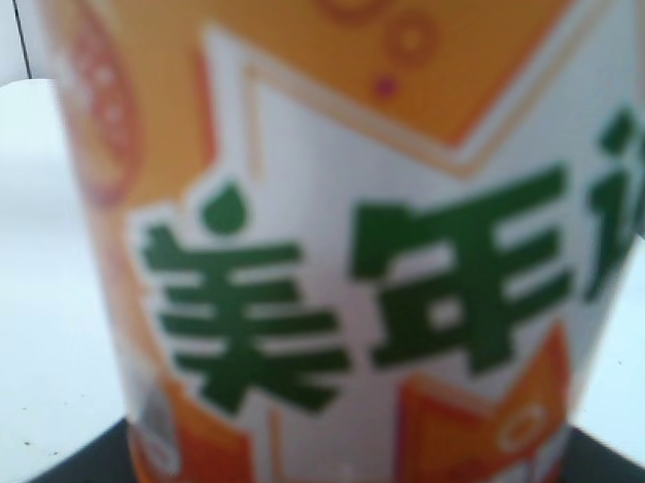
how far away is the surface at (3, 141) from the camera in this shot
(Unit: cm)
43.7 cm
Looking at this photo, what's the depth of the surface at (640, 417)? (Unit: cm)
21.4 cm
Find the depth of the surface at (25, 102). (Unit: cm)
53.3 cm
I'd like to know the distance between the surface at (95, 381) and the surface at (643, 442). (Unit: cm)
22.4 cm
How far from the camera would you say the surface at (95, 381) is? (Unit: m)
0.217 m
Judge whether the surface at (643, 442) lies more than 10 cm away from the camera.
yes
